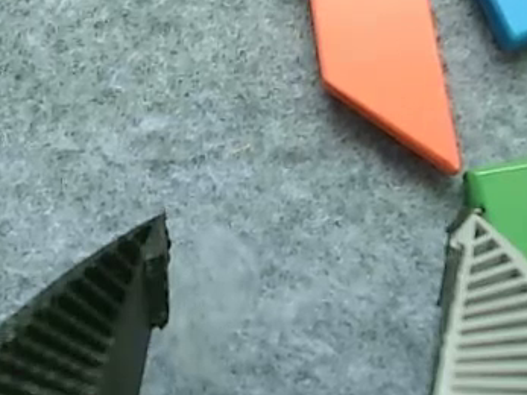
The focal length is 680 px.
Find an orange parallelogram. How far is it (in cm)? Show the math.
Pixel: (380, 66)
Opposite edges: (316, 41), (432, 18)
Size in pixels = √((432 - 316)² + (41 - 18)²) = 118 px
Physical size ≈ 2.5 cm
Distance = focal length × physical size / size in pixels = 680 × 2.5 / 118 = 14.4 cm
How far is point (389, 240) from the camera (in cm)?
14.8
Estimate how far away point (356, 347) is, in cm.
14.5
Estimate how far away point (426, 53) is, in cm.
14.5
